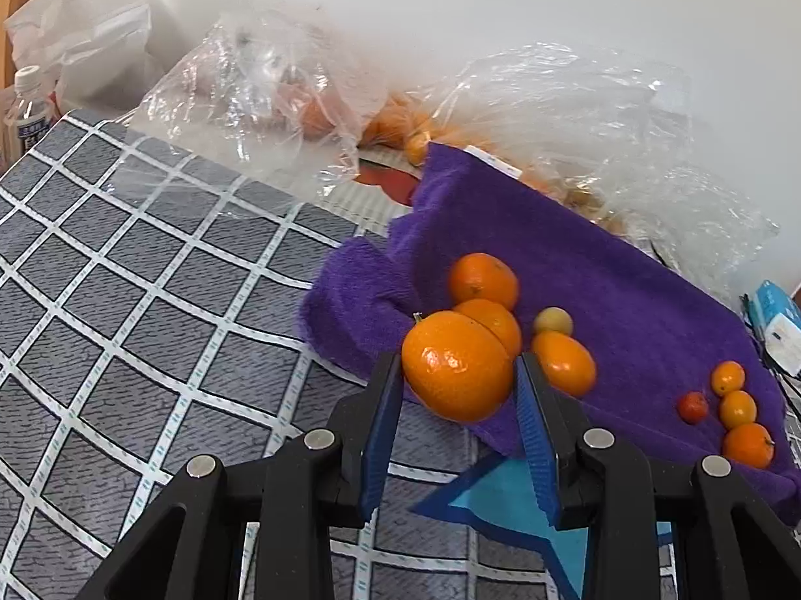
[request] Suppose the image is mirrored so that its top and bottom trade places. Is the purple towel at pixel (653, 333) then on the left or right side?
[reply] right
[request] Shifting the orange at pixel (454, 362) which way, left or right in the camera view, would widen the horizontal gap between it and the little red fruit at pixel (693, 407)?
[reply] left
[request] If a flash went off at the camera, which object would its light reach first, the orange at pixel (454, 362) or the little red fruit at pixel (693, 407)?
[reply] the orange
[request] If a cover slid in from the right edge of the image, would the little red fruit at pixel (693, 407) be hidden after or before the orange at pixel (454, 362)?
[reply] before
